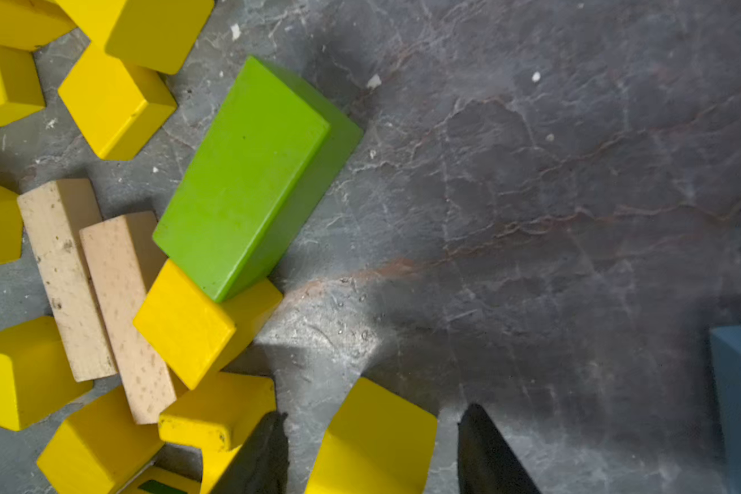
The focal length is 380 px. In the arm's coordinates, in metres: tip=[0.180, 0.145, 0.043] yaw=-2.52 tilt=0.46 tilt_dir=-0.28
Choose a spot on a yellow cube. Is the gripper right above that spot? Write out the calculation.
Yellow cube: at (371, 467)
Where the gripper would land: (402, 371)
Error right in the image ≈ -0.002 m
Error up in the image ≈ -0.012 m
Image right, in the arm's axes = (cos(yaw), sin(yaw)) = (cos(-2.52), sin(-2.52)) = (-0.813, -0.582)
Image up, in the arm's axes = (-sin(yaw), cos(yaw)) = (0.582, -0.813)
Move = error right × image right + error up × image up = -0.002 × (-0.813, -0.582) + (-0.012) × (0.582, -0.813) = (-0.005, 0.011) m
Target = tip + move = (0.180, 0.145) + (-0.005, 0.011) = (0.175, 0.156) m
Distance to move = √((-0.005)² + 0.011²) = 0.012 m
Lined up (within 0.02 m)? 0.012 < 0.02, so yes
